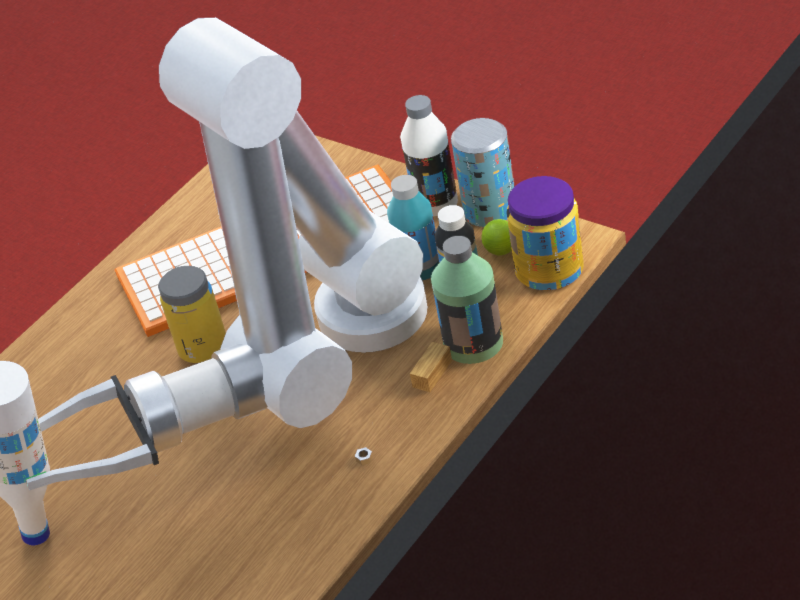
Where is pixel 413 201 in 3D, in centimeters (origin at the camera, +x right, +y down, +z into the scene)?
(1.5, -11.3, 196.7)

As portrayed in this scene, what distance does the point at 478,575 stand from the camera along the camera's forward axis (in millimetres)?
1224

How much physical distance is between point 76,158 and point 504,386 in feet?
7.13

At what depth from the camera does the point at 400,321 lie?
76.24 inches

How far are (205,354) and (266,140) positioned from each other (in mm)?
367

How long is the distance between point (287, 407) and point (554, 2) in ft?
7.98

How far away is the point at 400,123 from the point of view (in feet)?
12.38

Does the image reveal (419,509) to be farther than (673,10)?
No

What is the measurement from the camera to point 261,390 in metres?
1.79

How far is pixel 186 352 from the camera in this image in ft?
6.46

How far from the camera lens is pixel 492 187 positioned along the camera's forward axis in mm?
2037

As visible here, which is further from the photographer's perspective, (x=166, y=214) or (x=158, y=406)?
(x=166, y=214)

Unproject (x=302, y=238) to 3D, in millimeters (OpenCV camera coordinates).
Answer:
(-109, -69, 1933)

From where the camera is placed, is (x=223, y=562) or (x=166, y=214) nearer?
(x=223, y=562)

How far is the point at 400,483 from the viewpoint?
1.80 m

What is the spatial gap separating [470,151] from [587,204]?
1501 mm

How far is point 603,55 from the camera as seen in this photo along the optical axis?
3843 millimetres
